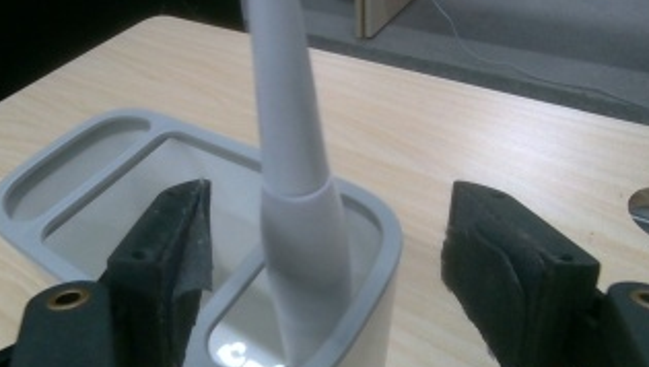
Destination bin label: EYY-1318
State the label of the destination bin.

EYY-1318

Camera-to-point (464, 267) range?

9.4 cm

How long would a straight line from the white brush handle at (285, 130) to point (481, 295) be?

5.0 cm

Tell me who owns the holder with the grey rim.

Can't tell from the photo.

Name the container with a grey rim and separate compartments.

A toothbrush holder or organizer.

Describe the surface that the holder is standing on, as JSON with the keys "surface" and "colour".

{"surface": "wood-grain tabletop", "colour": "light beige"}

Which of these is closer to the viewer: the white brush handle at (285, 130) or point (46, 236)?

the white brush handle at (285, 130)

